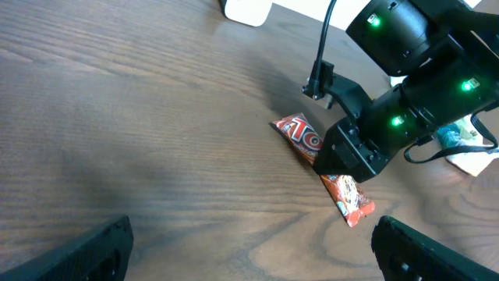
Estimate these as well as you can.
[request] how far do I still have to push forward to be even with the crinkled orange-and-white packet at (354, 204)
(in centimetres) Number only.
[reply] 19.2
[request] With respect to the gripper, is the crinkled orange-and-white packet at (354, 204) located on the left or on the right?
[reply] right
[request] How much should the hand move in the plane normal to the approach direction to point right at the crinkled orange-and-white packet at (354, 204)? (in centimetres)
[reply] right 13.7 and down 14.9
